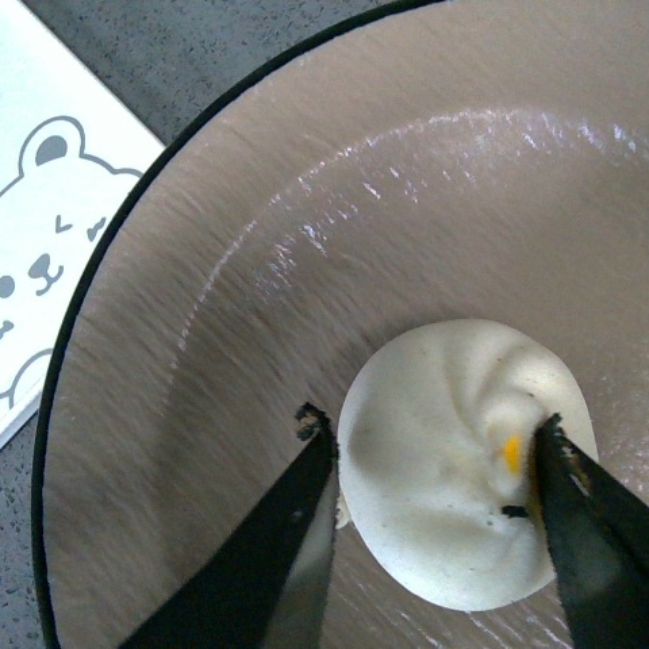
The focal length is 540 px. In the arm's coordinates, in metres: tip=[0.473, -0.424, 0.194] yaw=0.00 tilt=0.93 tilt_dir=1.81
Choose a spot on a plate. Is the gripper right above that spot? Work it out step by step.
Plate: at (579, 172)
Going straight down, the gripper lands at: (429, 445)
Offset right in the image ≈ 0.035 m
Offset up in the image ≈ 0.068 m
Image right, in the arm's axes = (cos(yaw), sin(yaw)) = (cos(0.00), sin(0.00)) = (1.000, 0.000)
Image up, in the arm's axes = (-sin(yaw), cos(yaw)) = (0.000, 1.000)
Move = offset right × image right + offset up × image up = 0.035 × (1.000, 0.000) + 0.068 × (0.000, 1.000) = (0.035, 0.068) m
Target = tip + move = (0.473, -0.424) + (0.035, 0.068) = (0.508, -0.356) m
Distance to move = √(0.035² + 0.068²) = 0.076 m
Lined up (within 0.02 m)? 0.076 ≥ 0.02, so no
